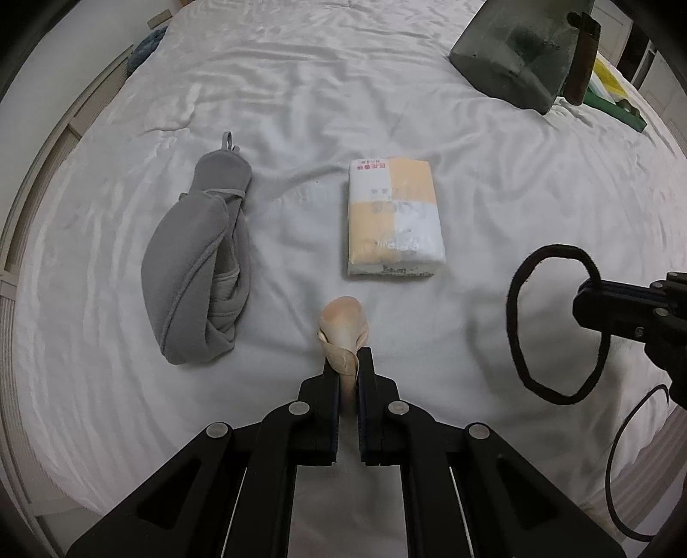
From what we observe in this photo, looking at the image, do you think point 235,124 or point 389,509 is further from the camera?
point 235,124

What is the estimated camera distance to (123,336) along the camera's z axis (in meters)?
0.15

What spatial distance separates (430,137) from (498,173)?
0.06m

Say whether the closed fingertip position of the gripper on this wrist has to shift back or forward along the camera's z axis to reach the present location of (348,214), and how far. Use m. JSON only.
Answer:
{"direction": "forward", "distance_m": 0.030}

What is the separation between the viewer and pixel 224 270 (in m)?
0.14

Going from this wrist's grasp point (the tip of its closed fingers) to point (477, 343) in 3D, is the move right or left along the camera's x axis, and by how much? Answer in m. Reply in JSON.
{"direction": "right", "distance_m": 0.075}

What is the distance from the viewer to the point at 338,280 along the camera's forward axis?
15.1cm

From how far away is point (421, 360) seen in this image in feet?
0.45

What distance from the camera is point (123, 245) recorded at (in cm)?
17.1

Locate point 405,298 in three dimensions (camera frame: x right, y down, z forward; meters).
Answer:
(0.035, 0.004, 0.145)

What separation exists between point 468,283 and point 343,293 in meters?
0.07

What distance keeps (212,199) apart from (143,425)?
6.68 inches

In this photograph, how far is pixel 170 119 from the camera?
0.22 metres

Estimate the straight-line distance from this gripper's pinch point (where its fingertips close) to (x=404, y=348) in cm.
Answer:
3.4

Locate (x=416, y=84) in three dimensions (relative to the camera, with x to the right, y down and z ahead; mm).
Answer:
(71, -203, 193)

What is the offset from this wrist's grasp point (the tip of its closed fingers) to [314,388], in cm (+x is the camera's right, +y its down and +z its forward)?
(-1.0, -0.1, -4.2)

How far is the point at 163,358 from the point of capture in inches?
5.86

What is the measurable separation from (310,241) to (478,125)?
0.18 m

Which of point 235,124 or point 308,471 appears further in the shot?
point 235,124

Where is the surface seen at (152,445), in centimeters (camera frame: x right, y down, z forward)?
(-14.2, 11.4, 13.3)

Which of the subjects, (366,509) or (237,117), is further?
(237,117)

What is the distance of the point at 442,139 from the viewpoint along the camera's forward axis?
0.17 m

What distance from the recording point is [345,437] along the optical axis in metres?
0.12

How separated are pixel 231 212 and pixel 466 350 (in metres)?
0.16

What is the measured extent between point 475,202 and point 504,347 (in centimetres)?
9.5
